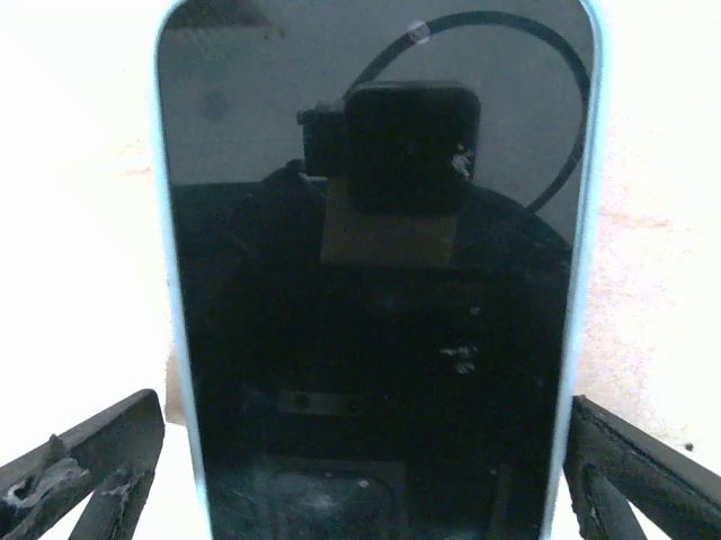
> Does the cased phone seen at x=377, y=282 or point x=38, y=441 sit farther from the camera? Reply in plain English.
I think point x=38, y=441.
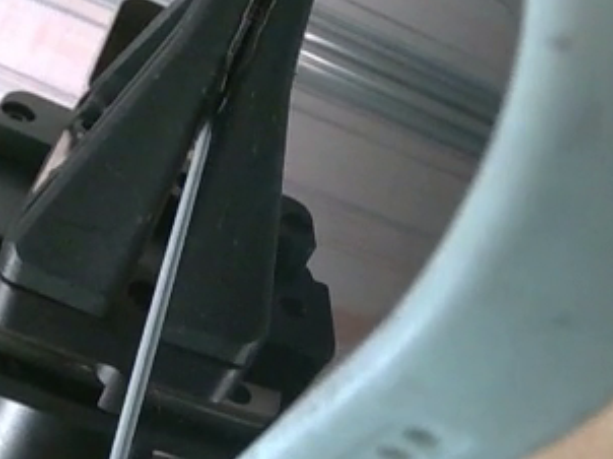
> Does point x=350, y=86 or point x=134, y=354 sit farther from the camera? Reply in plain English.
I think point x=350, y=86.
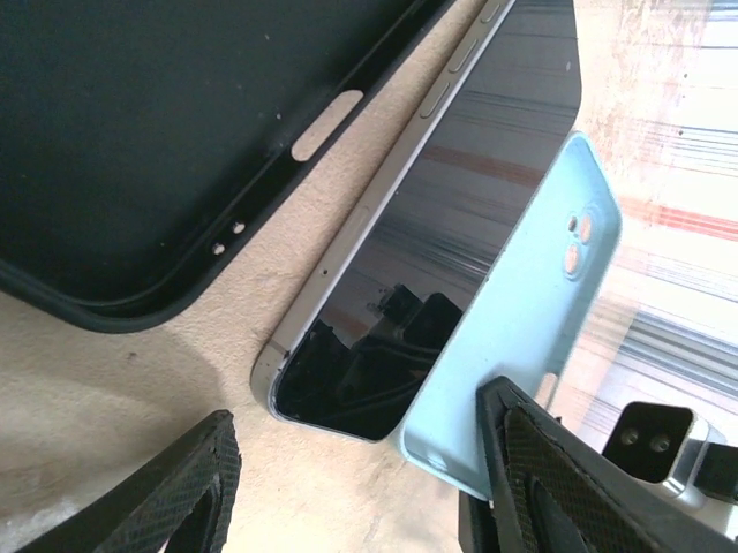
> Does the blue case seen at x=519, y=334 or point x=84, y=204 sit farther from the camera? Reply in plain English.
I think the blue case seen at x=519, y=334.
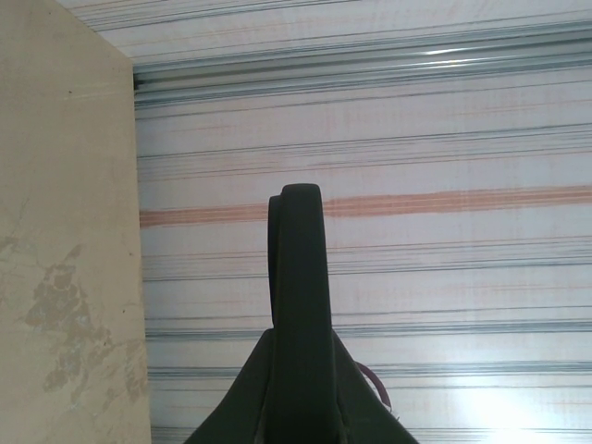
> Does the phone seen at x=298, y=305 or point x=474, y=245 sit farther from the camera? Reply in plain English.
I think point x=474, y=245.
